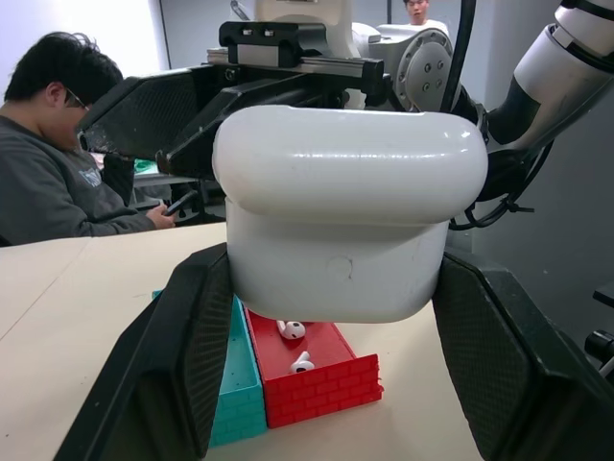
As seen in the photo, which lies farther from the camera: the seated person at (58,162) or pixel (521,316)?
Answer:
the seated person at (58,162)
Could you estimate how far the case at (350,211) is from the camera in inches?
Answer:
2.9 inches
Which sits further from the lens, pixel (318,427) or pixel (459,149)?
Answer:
pixel (318,427)
